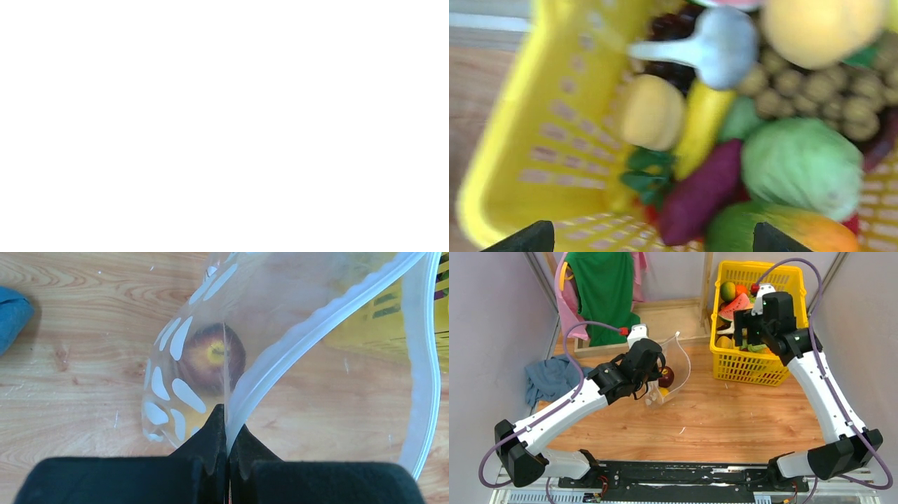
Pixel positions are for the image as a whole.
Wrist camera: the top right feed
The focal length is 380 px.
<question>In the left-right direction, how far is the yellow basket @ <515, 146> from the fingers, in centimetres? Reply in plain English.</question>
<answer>That's 7.7 cm left.</answer>
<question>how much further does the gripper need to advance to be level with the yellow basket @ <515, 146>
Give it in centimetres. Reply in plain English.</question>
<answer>6.8 cm ahead.</answer>
